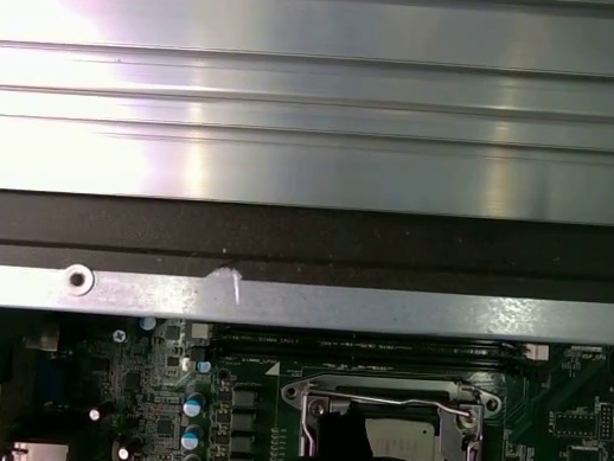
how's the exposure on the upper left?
Blown out by bright glare.
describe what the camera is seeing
Ribbed, shiny silver metal fills the top of the view, with a dark strip and a thinner metal rail below it. Along the bottom is a green circuit board with memory slots, small components and a CPU socket with a metal frame. A black shape covers part of the socket at the bottom edge.
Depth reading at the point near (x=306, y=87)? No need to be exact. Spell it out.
Two hundred fifty-seven millimetres.
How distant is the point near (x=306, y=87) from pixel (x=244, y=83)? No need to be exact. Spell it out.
Thirty-four millimetres.
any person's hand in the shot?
No, there's no hand visible in the photo.
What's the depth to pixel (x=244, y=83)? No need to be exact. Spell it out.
Two hundred fifty-eight millimetres.
